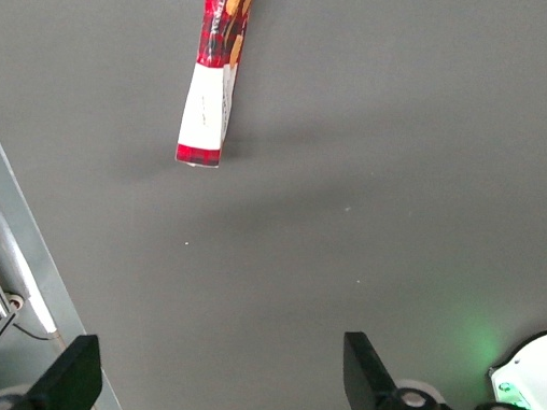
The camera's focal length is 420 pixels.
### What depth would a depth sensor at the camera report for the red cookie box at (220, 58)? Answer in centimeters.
35.4cm

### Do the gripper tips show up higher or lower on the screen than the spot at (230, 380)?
higher

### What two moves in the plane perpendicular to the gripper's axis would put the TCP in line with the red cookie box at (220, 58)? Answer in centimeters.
left by 1.2cm, up by 14.2cm

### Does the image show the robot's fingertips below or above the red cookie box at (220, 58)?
below

